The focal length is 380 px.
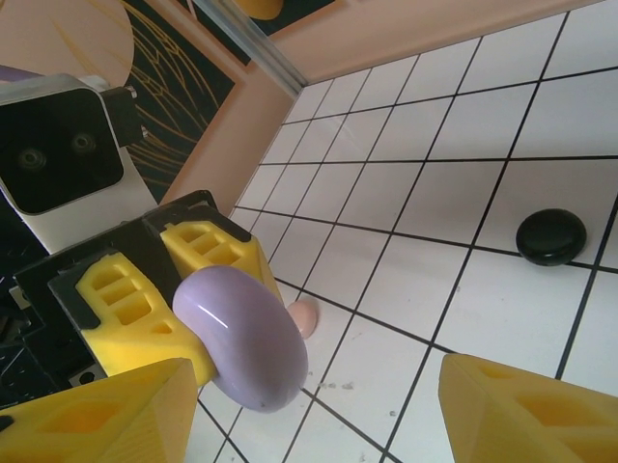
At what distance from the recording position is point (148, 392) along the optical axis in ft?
0.24

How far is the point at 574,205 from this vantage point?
31.6 cm

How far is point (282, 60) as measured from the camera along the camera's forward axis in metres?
0.82

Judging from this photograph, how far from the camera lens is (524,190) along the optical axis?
353 mm

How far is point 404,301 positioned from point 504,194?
142 mm

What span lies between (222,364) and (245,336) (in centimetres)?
1.2

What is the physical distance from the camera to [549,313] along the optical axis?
0.29 metres

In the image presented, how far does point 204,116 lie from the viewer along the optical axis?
767mm

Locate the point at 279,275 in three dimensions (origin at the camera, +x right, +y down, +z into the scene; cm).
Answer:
(-4.2, 5.7, 55.0)

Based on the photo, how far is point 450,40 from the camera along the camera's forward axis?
54.5 centimetres

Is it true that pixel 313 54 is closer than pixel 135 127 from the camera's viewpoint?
No

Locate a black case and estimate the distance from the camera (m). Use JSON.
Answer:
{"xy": [550, 236], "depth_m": 0.298}

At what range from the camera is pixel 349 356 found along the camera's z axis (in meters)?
0.40

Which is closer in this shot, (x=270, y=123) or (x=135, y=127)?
(x=135, y=127)

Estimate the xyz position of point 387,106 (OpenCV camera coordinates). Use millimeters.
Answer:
(118, -193, 570)

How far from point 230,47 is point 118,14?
0.21 meters

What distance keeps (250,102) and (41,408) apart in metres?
0.82
